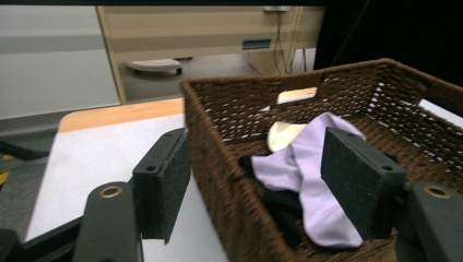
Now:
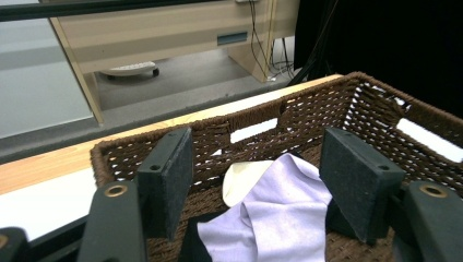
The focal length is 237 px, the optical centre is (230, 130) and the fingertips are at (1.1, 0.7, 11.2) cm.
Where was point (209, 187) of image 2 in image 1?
[253, 141]
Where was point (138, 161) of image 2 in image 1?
[208, 101]
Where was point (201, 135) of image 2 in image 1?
[258, 89]
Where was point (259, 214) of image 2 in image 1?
[302, 155]
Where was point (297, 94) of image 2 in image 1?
[335, 69]
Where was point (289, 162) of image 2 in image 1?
[328, 120]
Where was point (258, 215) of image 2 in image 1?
[301, 155]
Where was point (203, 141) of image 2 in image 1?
[258, 95]
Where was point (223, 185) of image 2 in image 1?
[268, 136]
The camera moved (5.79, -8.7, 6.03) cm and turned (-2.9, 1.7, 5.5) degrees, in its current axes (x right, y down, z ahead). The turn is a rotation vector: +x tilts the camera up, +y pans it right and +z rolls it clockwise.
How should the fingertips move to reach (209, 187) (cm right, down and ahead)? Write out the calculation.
Match in image 1: (253, 141)
Lens distortion: small
Without the rotation = (253, 141) rotated by (2.9, -1.7, -5.5) degrees = (246, 127)
Parallax in y = 127 - 187 = -60 px
Pixels from centre = 127 - 130 = -3 px
Depth = (focal length * move down - pixels from centre * move ahead) / parallax = (237 * (-8.7) - (-3) * 6.03) / (-60) = (-2061.9 - (-18.09)) / (-60) = -2043.81 / (-60) = 34.1 cm
Right of the camera = (x - centre x) * depth / focal length = (209 - 230) * 34.1 / 237 = -3.0 cm
Down from the camera = (y - centre y) * depth / focal length = (187 - 130) * 34.1 / 237 = 8.2 cm
From the fingertips = (right, down, depth) - fingertips = (-3.0, 8.2, 34.1) - (1.1, 0.7, 11.2) = (-4.1, 7.5, 22.9) cm
Between the fingers? no
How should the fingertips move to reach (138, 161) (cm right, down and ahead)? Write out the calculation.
Match in image 1: (208, 101)
Lens distortion: small
Without the rotation = (208, 101) rotated by (2.9, -1.7, -5.5) degrees = (197, 91)
Parallax in y = 91 - 161 = -70 px
Pixels from centre = 91 - 130 = -39 px
Depth = (focal length * move down - pixels from centre * move ahead) / parallax = (237 * (-8.7) - (-39) * 6.03) / (-70) = (-2061.9 - (-235.17)) / (-70) = -1826.73 / (-70) = 26.1 cm
Right of the camera = (x - centre x) * depth / focal length = (138 - 230) * 26.1 / 237 = -10.1 cm
Down from the camera = (y - centre y) * depth / focal length = (161 - 130) * 26.1 / 237 = 3.4 cm
From the fingertips = (right, down, depth) - fingertips = (-10.1, 3.4, 26.1) - (1.1, 0.7, 11.2) = (-11.2, 2.7, 14.9) cm
Between the fingers? no
